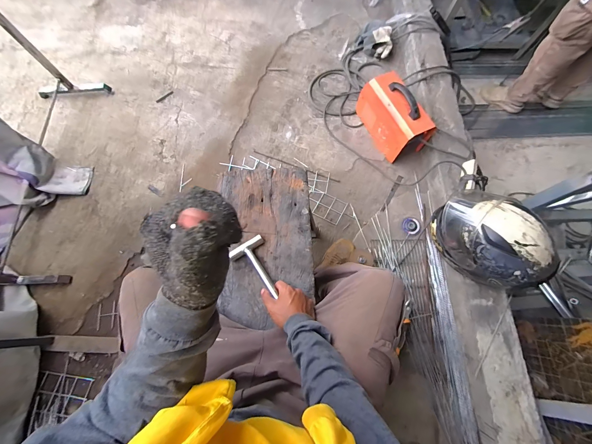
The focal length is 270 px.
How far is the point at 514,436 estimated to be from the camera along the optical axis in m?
0.796

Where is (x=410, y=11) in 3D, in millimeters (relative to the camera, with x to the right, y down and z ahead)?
(593, -1086, 1370)

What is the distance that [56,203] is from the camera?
1.130m

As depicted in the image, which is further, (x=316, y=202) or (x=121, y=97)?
(x=121, y=97)

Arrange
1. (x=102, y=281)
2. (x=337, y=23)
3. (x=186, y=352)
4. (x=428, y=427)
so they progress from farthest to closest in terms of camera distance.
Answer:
(x=337, y=23)
(x=102, y=281)
(x=428, y=427)
(x=186, y=352)

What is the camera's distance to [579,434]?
0.776m

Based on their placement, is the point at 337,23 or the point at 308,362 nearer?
the point at 308,362

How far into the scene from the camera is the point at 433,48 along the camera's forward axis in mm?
1278

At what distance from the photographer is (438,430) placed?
0.866m

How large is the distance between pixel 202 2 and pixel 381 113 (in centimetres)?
137.2

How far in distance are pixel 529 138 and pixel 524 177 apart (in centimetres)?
28.8

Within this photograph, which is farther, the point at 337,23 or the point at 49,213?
the point at 337,23

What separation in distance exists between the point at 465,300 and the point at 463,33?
5.561 feet

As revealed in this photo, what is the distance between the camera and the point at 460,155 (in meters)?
1.083

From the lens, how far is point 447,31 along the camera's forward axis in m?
1.391

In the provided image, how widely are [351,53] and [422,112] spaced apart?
2.090 ft

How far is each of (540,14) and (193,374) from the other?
9.262 ft

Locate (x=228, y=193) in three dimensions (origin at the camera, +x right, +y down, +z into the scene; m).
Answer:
(-0.185, -0.079, 0.728)

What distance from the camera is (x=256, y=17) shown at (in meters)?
1.569

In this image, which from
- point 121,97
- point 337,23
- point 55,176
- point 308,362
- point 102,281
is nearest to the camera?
point 308,362

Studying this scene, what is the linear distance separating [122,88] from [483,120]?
2058 mm

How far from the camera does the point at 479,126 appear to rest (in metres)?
1.628

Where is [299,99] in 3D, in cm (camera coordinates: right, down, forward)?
(1.8, -61.9, 133.7)
